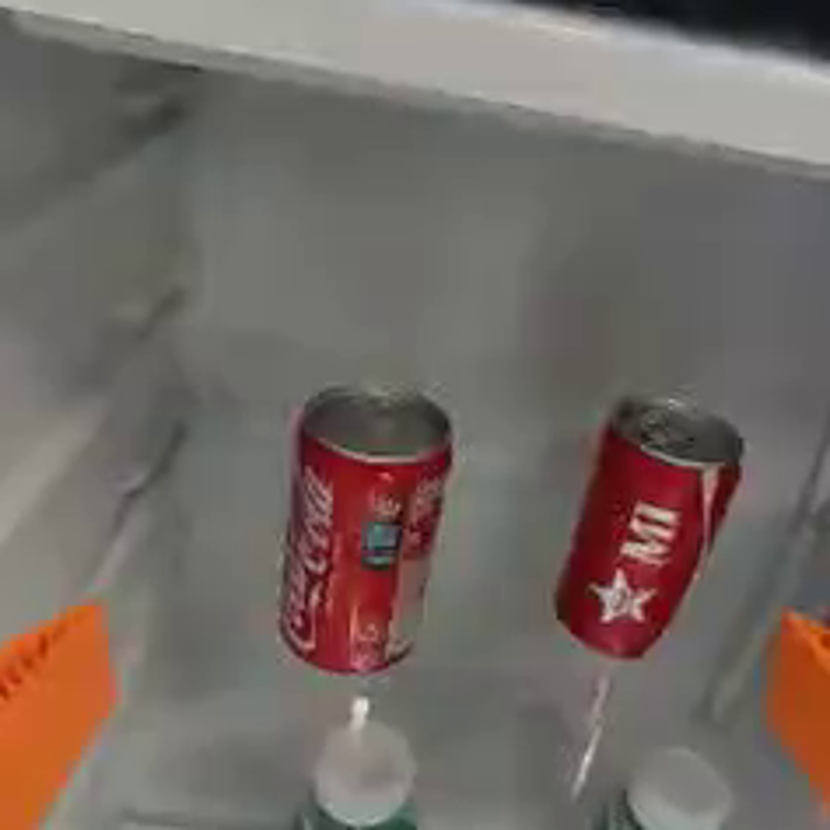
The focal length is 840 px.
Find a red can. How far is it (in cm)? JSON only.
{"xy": [670, 460], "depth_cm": 32.0}
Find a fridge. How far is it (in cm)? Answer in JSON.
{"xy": [103, 15], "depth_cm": 14.3}
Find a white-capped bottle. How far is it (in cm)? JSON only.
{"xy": [663, 821], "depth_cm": 34.5}
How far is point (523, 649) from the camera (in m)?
0.552
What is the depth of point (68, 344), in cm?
29.0
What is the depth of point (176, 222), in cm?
39.2
